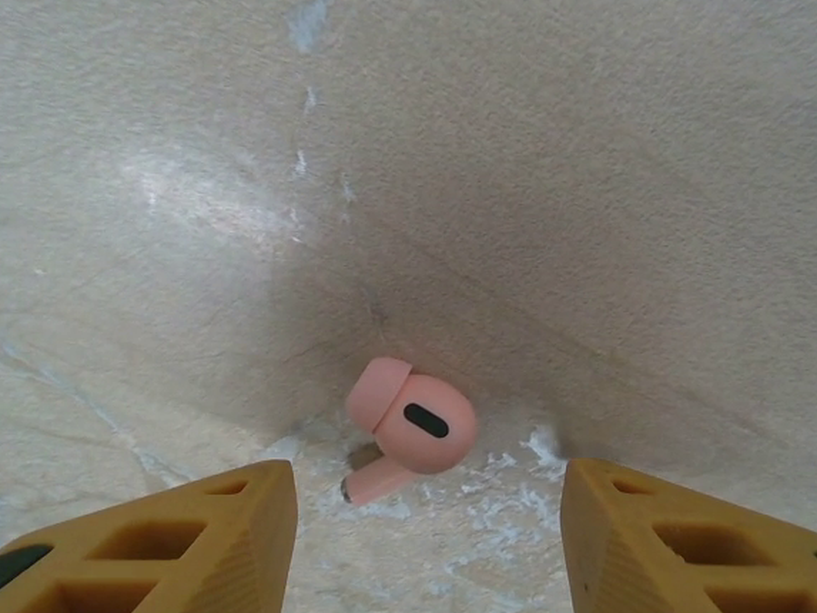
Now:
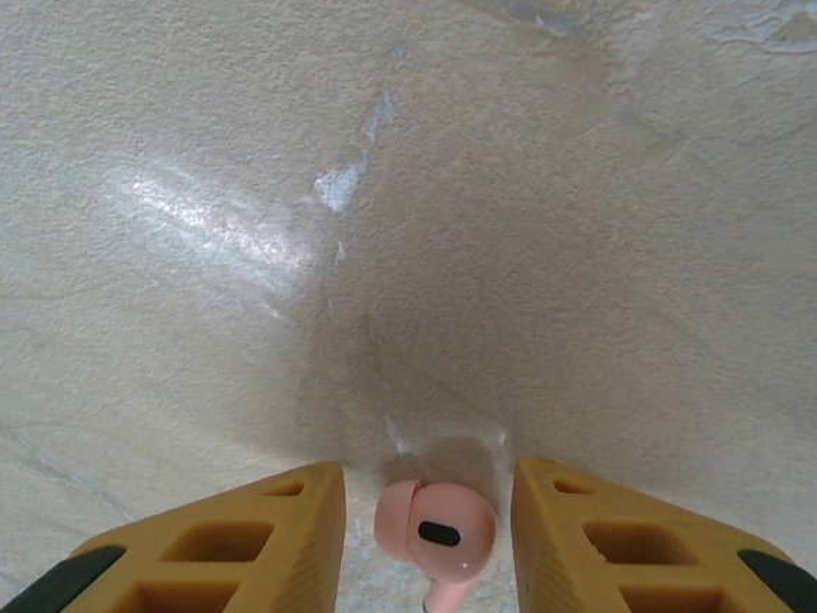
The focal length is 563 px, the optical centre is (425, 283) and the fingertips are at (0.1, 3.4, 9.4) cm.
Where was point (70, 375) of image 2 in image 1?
[35, 255]
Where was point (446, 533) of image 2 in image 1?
[435, 423]
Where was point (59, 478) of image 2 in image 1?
[29, 373]
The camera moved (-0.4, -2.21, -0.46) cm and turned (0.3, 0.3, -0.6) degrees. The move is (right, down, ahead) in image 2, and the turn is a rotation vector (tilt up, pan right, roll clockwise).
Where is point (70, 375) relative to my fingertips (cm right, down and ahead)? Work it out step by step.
In image 1: (35, 255)
Lens distortion: small
Without the rotation = (35, 255) rotated by (-0.3, -0.3, 0.6) degrees = (31, 254)
Parallax in y = 254 − 375 = -121 px
Pixels from centre = 254 − 283 = -29 px
Depth = (focal length × move down − pixels from centre × move ahead) ÷ parallax = (563 × (-2.21) − (-29) × (-0.46)) ÷ (-121) = (-1244.23 − 13.34) ÷ (-121) = -1257.57 ÷ (-121) = 10.4 cm
Right of the camera = (x − centre x) × depth ÷ focal length = (70 − 425) × 10.4 ÷ 563 = -6.6 cm
Down from the camera = (y − centre y) × depth ÷ focal length = (375 − 283) × 10.4 ÷ 563 = 1.7 cm
From the fingertips = (right, down, depth) − fingertips = (-6.6, 1.7, 10.4) − (0.1, 3.4, 9.4) = (-6.7, -1.7, 1.0) cm
Between the fingers? no
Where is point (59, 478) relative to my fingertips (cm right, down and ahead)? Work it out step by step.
In image 1: (29, 373)
Lens distortion: small
Without the rotation = (29, 373) rotated by (-0.3, -0.3, 0.6) degrees = (23, 372)
Parallax in y = 372 − 478 = -106 px
Pixels from centre = 372 − 283 = 89 px
Depth = (focal length × move down − pixels from centre × move ahead) ÷ parallax = (563 × (-2.21) − 89 × (-0.46)) ÷ (-106) = (-1244.23 − (-40.94)) ÷ (-106) = -1203.29 ÷ (-106) = 11.4 cm
Right of the camera = (x − centre x) × depth ÷ focal length = (59 − 425) × 11.4 ÷ 563 = -7.4 cm
Down from the camera = (y − centre y) × depth ÷ focal length = (478 − 283) × 11.4 ÷ 563 = 3.9 cm
From the fingertips = (right, down, depth) − fingertips = (-7.4, 3.9, 11.4) − (0.1, 3.4, 9.4) = (-7.5, 0.5, 2.0) cm
Between the fingers? no
